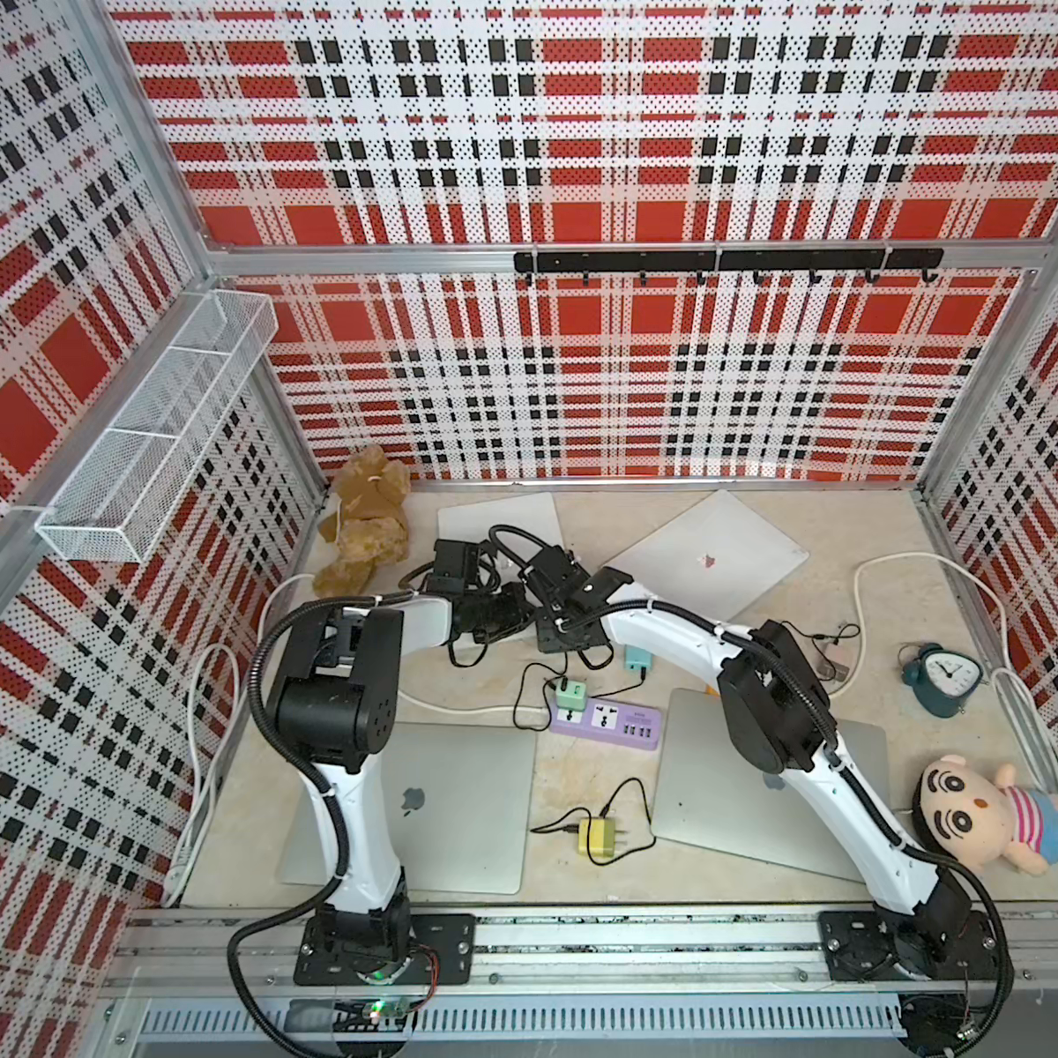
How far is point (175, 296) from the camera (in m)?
0.873
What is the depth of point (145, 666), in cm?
81.0
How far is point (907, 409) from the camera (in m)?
1.155
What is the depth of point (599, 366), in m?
1.093
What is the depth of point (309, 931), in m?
0.761
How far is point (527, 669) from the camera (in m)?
0.927
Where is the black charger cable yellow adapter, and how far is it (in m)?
(599, 841), 0.806 m
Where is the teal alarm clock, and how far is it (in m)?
(940, 680), 0.928 m
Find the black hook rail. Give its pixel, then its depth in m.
(871, 260), 0.899 m
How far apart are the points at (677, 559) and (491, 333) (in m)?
0.488
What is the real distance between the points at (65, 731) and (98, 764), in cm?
6.8
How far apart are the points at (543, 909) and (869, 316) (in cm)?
96.8
